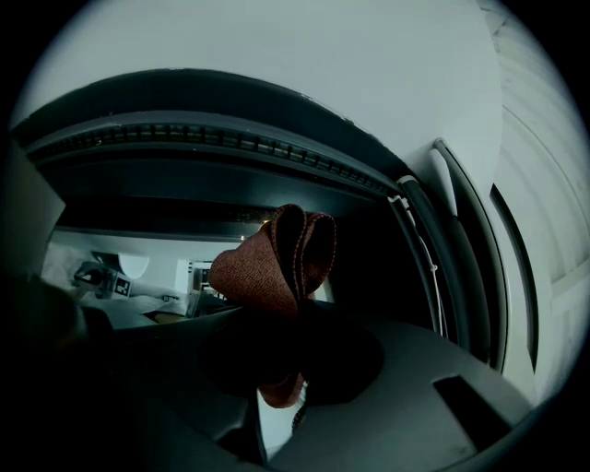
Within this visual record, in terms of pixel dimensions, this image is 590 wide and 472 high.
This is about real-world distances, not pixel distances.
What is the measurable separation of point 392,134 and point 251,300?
239 millimetres

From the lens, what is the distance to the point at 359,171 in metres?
0.148

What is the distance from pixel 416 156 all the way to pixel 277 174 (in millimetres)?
227

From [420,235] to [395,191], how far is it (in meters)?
0.075

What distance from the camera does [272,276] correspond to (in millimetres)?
86

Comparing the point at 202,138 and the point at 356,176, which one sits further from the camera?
the point at 356,176

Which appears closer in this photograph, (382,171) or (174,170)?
(174,170)

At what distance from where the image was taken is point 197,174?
111mm

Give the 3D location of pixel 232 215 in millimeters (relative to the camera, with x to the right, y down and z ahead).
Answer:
(-91, -26, 186)

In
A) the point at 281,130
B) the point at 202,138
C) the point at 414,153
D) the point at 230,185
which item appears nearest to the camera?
the point at 202,138

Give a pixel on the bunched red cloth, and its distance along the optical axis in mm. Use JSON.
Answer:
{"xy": [272, 258], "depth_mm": 93}

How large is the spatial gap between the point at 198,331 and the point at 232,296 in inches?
1.27

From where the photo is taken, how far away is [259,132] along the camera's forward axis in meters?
0.099

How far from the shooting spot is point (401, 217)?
6.91 inches

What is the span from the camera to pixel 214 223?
194 millimetres

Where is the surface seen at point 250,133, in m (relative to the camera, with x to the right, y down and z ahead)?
(-0.038, -0.081, 0.095)

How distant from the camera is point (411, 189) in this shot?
184mm

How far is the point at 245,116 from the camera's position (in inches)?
4.12
